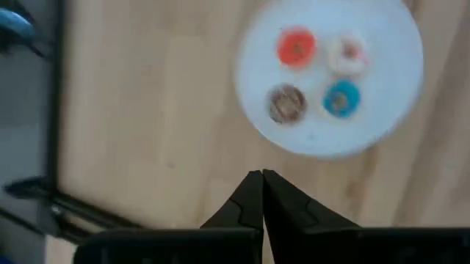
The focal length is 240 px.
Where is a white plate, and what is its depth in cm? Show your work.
Position in the image: (374, 110)
Endpoints: (235, 78), (422, 78)
Apparent size = 422 - 235 = 187 px
True size ≈ 20.1 cm
Depth = focal length · true size / apparent size = 240 · 20.1 / 187 = 25.8 cm
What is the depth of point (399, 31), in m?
0.24
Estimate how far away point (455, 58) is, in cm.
24.4
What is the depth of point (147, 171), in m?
0.37
